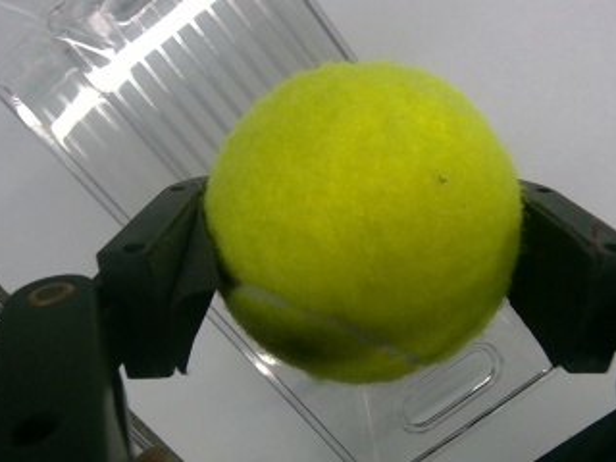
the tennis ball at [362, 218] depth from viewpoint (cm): 7.3
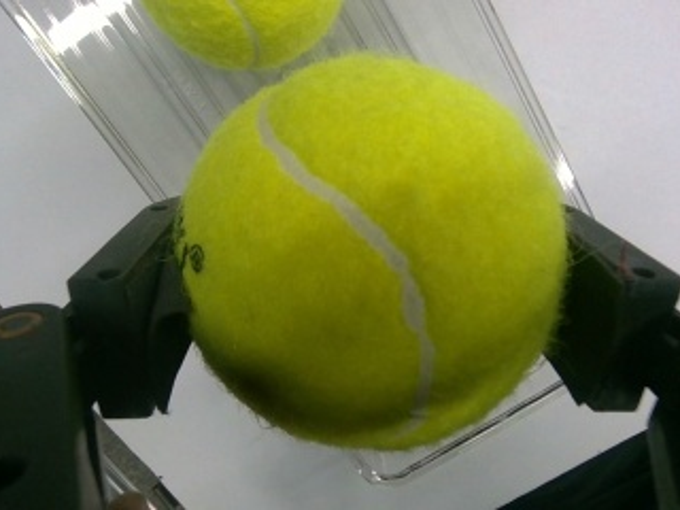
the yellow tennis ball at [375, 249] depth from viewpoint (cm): 6.8
